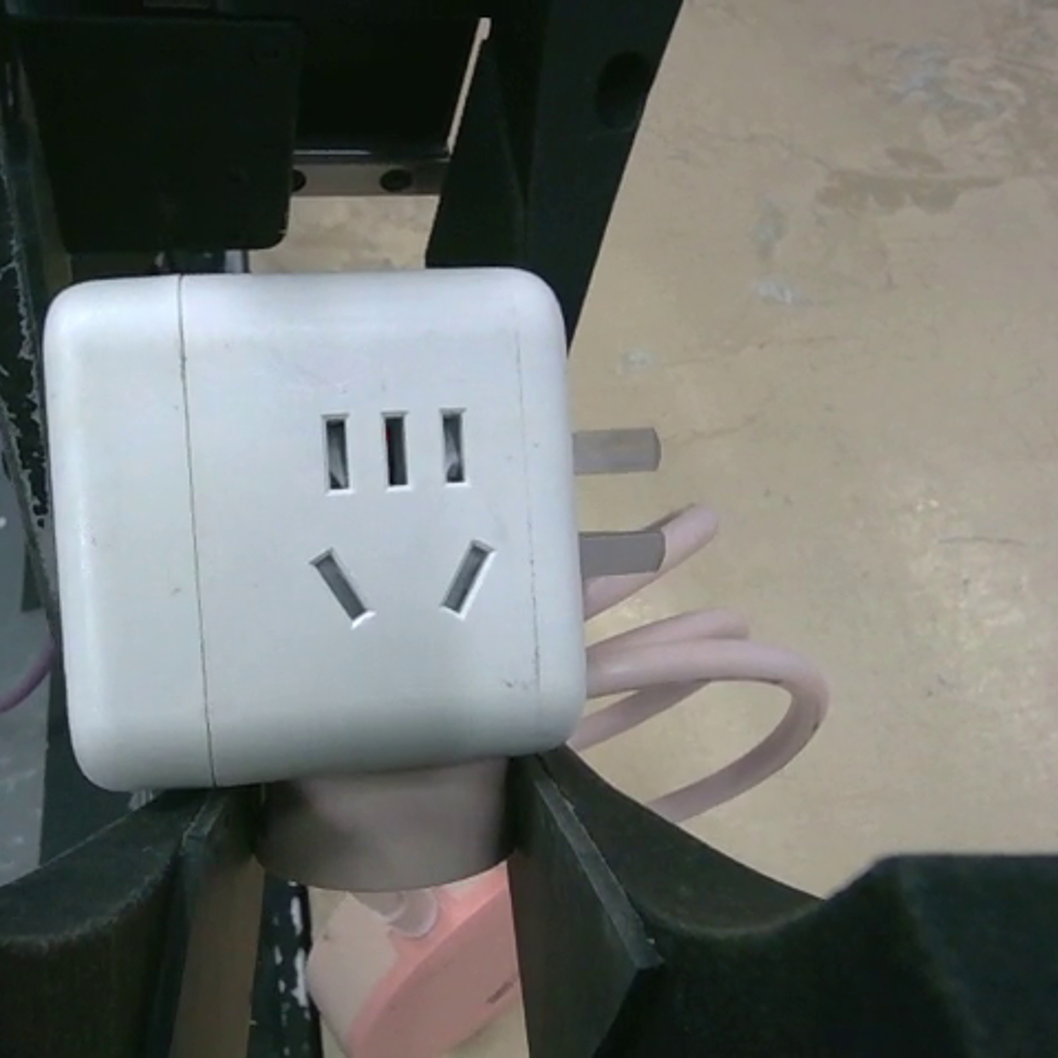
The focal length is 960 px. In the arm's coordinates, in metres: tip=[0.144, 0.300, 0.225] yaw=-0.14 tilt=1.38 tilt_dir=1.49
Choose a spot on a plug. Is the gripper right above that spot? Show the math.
Plug: pixel (314, 494)
Spot straight below the gripper: (386, 711)
Error right in the picture ≈ 0.010 m (as if seen from straight overhead; perspective puts the point's pixel left of the landing spot)
Error up in the picture ≈ 0.001 m
Picture right, in the arm's axes = (cos(yaw), sin(yaw)) = (cos(-0.14), sin(-0.14)) = (0.990, -0.140)
Picture up, in the arm's axes = (-sin(yaw), cos(yaw)) = (0.140, 0.990)
Move = error right × picture right + error up × picture up = 0.010 × (0.990, -0.140) + 0.001 × (0.140, 0.990) = (0.010, 0.000) m
Target = tip + move = (0.144, 0.300) + (0.010, 0.000) = (0.154, 0.300) m
Length of the move = √(0.010² + 0.000²) = 0.010 m
Lined up (within 0.02 m)? 0.010 < 0.02, so yes
